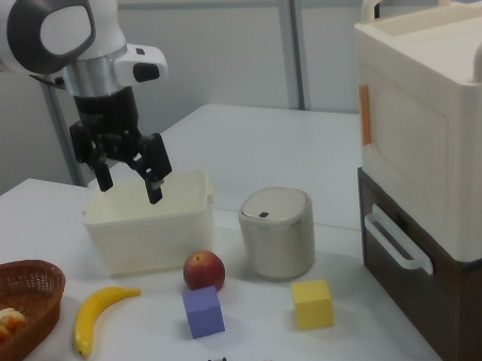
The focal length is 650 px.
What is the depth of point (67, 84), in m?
0.803
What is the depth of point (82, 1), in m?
0.712
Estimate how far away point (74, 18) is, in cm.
70.2
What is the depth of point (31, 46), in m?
0.677
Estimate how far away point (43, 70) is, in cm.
70.7
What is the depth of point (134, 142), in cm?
85.6
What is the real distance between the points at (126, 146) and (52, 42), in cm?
19.7
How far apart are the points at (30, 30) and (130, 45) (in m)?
0.181
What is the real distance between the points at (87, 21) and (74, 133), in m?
0.211
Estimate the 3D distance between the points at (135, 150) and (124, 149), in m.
0.016
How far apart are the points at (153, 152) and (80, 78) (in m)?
0.128
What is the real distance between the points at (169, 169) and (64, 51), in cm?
22.2
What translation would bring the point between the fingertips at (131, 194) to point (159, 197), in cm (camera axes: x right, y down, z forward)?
4.6, 0.8, -3.3
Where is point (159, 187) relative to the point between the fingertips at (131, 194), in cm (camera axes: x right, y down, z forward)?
4.7, -0.5, -3.8
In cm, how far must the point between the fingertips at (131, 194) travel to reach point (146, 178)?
6.8
